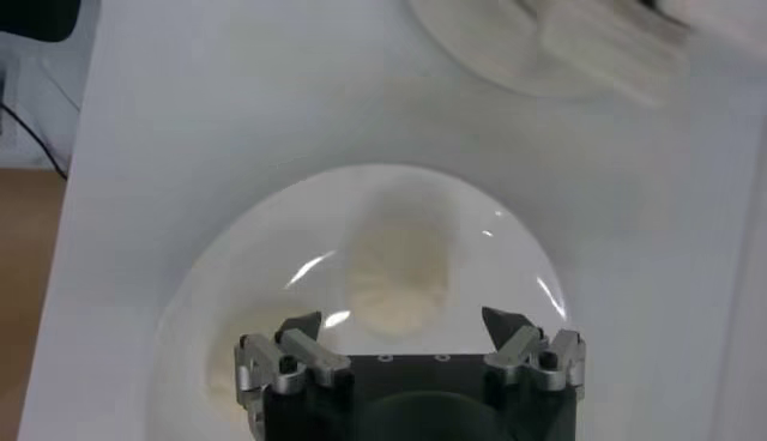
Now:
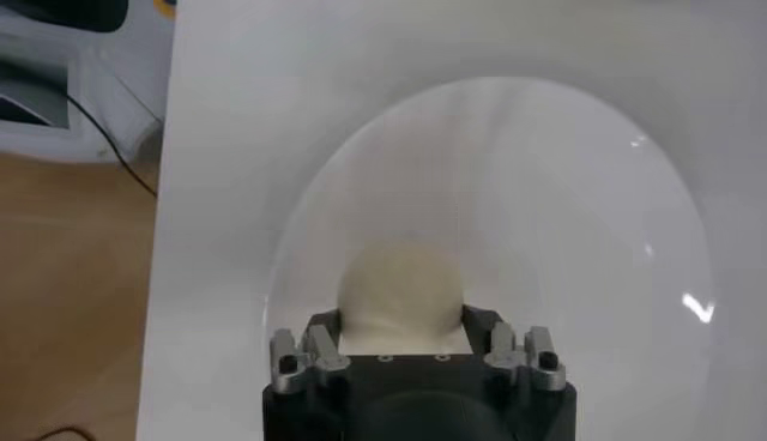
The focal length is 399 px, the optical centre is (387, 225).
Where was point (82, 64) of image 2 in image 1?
[21, 70]
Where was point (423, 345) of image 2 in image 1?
hidden
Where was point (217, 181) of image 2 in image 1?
[115, 239]
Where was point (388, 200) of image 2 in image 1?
[280, 266]
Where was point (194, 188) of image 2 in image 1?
[91, 245]
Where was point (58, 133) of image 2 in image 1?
out of view
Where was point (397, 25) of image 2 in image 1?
[302, 107]
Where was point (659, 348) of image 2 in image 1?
hidden
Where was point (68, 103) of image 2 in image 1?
[4, 113]
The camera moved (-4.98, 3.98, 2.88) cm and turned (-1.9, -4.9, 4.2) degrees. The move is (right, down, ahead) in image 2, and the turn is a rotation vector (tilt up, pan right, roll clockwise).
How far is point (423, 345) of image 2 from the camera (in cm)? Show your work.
In image 1: hidden, so can't triangulate
Estimated depth ≈ 23.0 cm
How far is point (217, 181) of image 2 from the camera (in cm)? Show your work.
In image 1: (115, 239)
Lens distortion: small
Corrected for the turn = (115, 239) rotated by (1.9, 4.9, -4.2) degrees = (164, 243)
Disparity in y = 243 − 181 = 62 px
Pixels from centre = 243 − 225 = 18 px
Depth = (focal length × move down − pixels from centre × move ahead) ÷ disparity = (399 × 3.98 − 18 × 2.88) ÷ 62 = (1588.02 − 51.84) ÷ 62 = 1536.18 ÷ 62 = 24.8 cm
